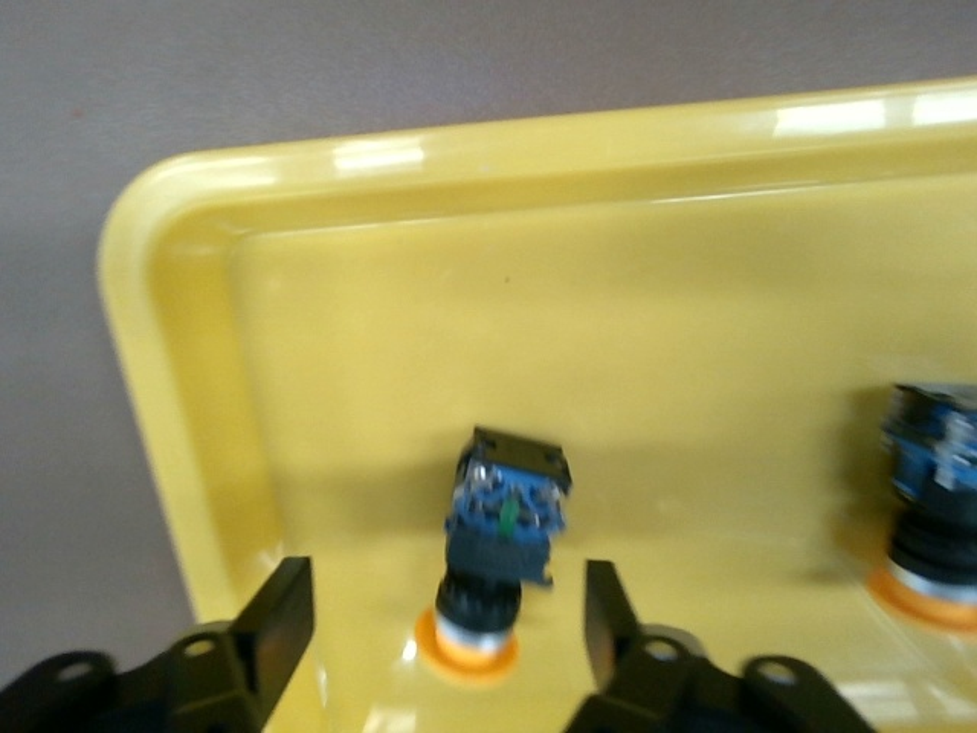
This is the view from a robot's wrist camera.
claw tip to the tray near <690, 297> distance:
119 mm
